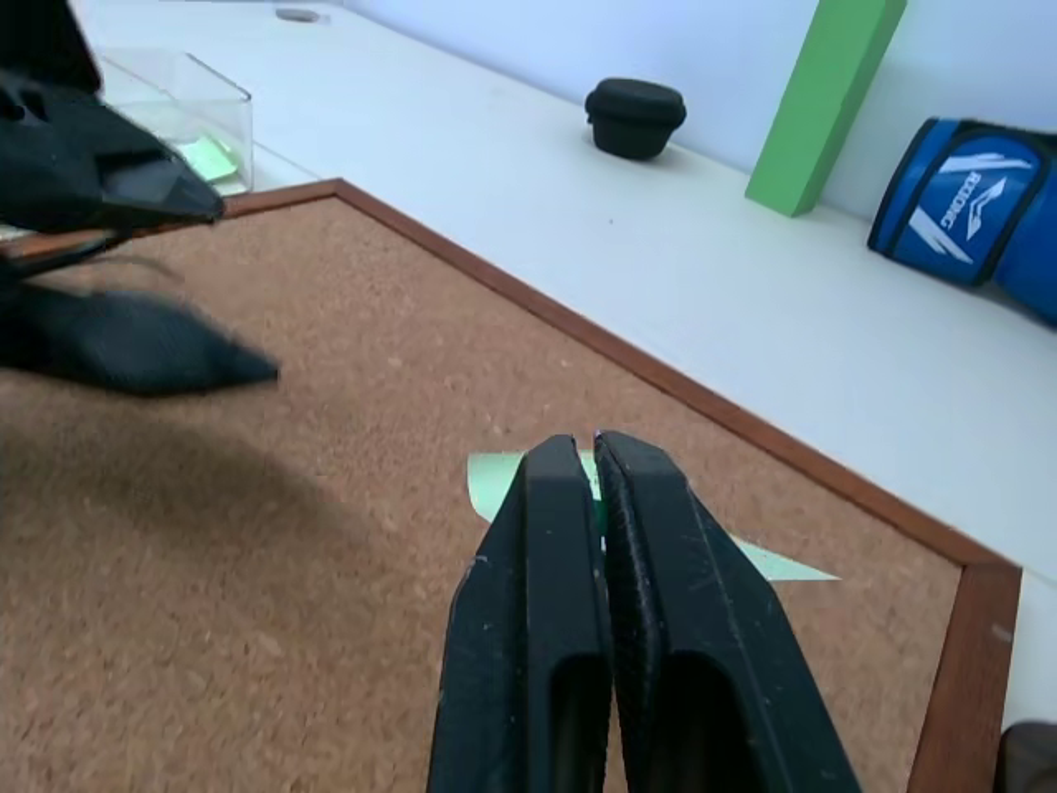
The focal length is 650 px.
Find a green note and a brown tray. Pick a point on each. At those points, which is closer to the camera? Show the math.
Green note: at (849, 33), depth: about 40.2 cm
Brown tray: at (233, 569), depth: about 17.1 cm
Comparison: 17.1 < 40.2
Answer: brown tray
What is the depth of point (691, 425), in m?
0.266
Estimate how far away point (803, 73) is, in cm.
42.4
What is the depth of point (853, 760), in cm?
16.4
